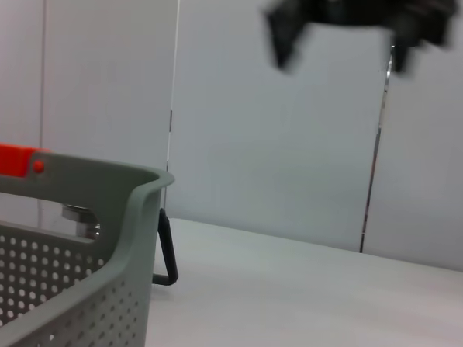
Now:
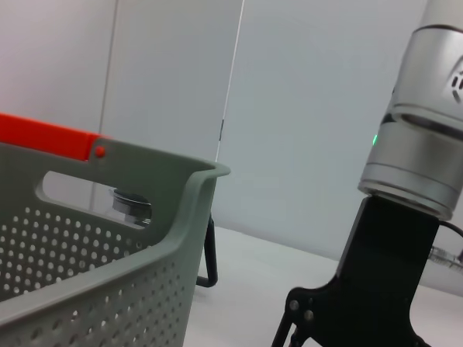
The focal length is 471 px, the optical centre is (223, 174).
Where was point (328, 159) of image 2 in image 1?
[278, 142]
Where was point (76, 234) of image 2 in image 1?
[23, 254]
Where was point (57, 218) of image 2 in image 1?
[2, 238]
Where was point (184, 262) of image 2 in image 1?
[134, 278]
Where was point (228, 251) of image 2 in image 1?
[187, 243]
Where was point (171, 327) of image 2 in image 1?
[127, 344]
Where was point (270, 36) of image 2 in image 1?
[210, 23]
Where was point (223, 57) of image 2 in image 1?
[165, 47]
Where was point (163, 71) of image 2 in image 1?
[103, 65]
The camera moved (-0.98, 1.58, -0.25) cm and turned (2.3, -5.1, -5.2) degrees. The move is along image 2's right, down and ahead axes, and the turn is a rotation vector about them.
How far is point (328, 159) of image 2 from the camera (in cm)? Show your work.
Same point in image 1: (278, 142)
Lens distortion: small
With the camera's turn undone = (278, 142) rotated by (-2.3, 5.1, 5.2) degrees = (323, 168)
Disparity in y = 168 - 159 = 9 px, too small to triangulate
Depth by eye ≈ 86.7 cm
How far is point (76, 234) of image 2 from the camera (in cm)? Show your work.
Same point in image 1: (23, 254)
Lens distortion: small
With the camera's turn undone = (23, 254) rotated by (-2.3, 5.1, 5.2) degrees = (63, 254)
Disparity in y = 254 - 234 = 20 px
Pixels from centre = 254 - 174 = 80 px
Depth = (focal length · move down - pixels from centre · move ahead) / disparity = (471 · 1.58 - 80 · (-0.25)) / 20 = (744.18 - (-20)) / 20 = 764.18 / 20 = 38.2 cm
